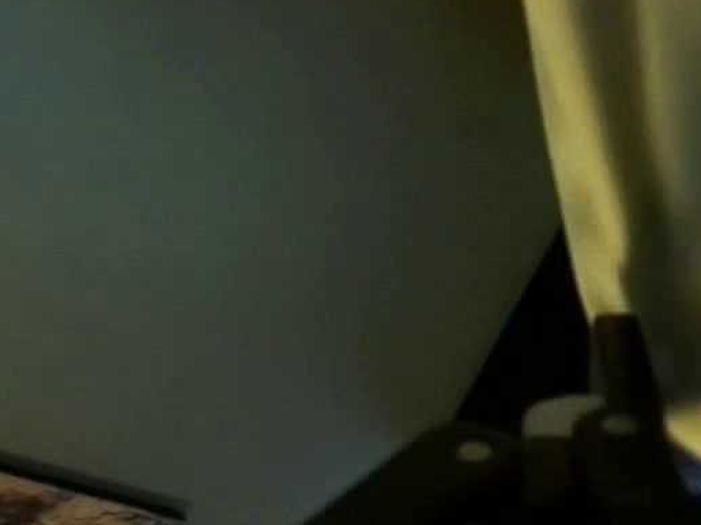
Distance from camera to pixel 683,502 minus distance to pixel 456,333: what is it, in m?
-2.08 m

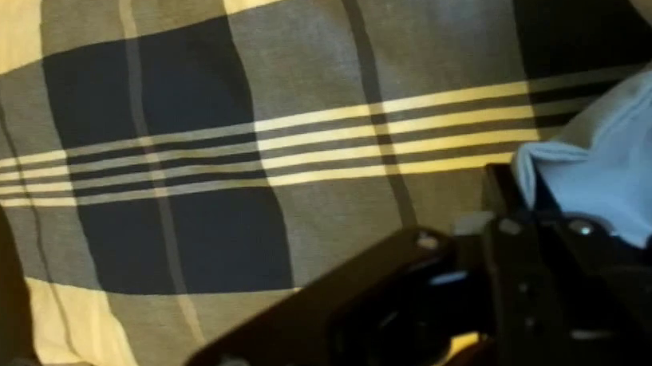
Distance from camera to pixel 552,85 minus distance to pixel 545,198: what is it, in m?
0.10 m

